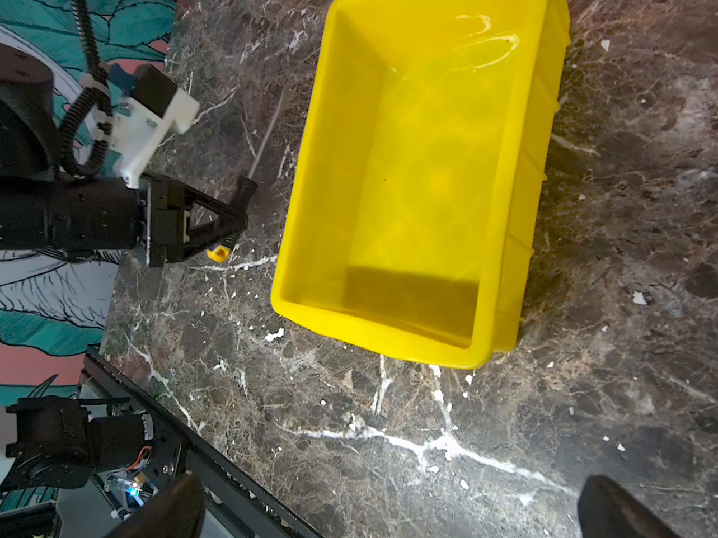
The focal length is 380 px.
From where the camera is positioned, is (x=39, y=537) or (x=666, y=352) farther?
(x=39, y=537)

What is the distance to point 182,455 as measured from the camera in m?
0.462

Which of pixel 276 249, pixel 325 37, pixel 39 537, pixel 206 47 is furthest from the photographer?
pixel 39 537

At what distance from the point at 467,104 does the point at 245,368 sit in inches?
12.98

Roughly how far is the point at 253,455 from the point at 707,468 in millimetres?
362

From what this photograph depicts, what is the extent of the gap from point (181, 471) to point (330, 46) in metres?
0.461

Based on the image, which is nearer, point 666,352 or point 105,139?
point 666,352

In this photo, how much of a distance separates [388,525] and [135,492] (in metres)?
0.409

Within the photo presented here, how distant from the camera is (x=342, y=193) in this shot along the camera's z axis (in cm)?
32.1

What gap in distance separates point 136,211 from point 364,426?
0.802ft

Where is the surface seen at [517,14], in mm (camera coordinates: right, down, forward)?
(110, -163, 255)

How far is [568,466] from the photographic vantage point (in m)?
0.207

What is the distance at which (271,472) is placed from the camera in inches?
14.40

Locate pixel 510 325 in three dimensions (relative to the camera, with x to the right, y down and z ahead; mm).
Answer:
(92, 33, 221)

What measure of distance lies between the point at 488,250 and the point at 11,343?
0.795m

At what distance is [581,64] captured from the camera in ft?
0.792

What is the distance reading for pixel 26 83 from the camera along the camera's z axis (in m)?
0.234

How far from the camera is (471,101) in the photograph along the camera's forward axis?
0.939 feet

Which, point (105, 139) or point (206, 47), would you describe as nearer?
point (105, 139)

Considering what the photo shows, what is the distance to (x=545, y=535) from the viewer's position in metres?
0.208

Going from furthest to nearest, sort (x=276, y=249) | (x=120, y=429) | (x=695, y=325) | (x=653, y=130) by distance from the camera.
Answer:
(x=120, y=429)
(x=276, y=249)
(x=653, y=130)
(x=695, y=325)

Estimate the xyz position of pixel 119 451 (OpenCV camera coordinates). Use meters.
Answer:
(-0.289, 0.208, 0.476)

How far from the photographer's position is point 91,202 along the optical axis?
0.970 feet
